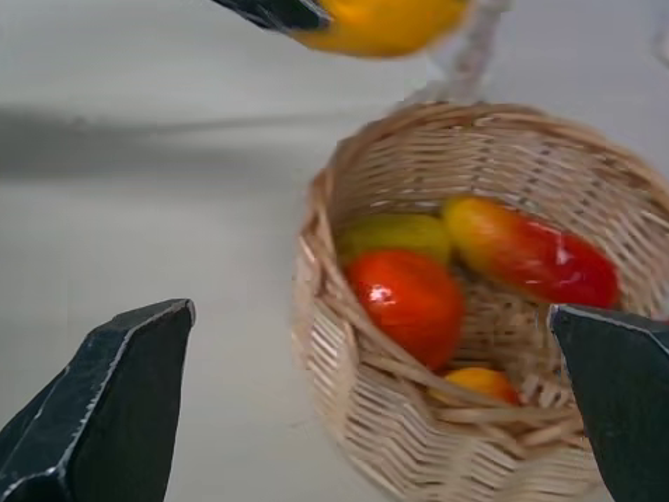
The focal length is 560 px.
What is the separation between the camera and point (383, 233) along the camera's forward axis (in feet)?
0.998

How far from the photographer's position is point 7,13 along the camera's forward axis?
1.593 ft

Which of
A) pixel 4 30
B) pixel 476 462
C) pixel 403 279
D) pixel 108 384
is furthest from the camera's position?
pixel 4 30

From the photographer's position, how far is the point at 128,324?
78mm

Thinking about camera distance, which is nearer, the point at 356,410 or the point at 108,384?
the point at 108,384

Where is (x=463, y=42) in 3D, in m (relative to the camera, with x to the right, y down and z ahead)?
(0.064, -0.103, 0.276)

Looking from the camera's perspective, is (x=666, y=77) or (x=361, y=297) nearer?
(x=361, y=297)

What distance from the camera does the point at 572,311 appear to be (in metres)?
0.095

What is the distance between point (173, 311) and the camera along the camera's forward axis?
0.282 feet

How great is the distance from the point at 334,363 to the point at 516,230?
14.9cm

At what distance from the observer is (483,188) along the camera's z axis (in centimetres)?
34.4

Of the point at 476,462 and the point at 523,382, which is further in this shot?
the point at 523,382

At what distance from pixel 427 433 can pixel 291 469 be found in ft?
0.289

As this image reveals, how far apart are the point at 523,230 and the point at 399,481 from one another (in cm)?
15.8

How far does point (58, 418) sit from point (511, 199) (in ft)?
1.044

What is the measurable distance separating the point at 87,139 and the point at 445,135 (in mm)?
251

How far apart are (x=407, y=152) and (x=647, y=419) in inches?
9.75

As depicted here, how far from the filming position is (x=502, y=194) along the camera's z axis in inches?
13.49

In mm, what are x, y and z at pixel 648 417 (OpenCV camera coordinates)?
(43, 23, 76)

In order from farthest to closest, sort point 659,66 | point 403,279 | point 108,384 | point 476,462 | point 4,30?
1. point 659,66
2. point 4,30
3. point 403,279
4. point 476,462
5. point 108,384

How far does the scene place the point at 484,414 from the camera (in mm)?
187

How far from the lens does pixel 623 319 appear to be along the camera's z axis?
84 mm

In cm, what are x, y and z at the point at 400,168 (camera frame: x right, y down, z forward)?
(3.7, -4.6, 31.5)
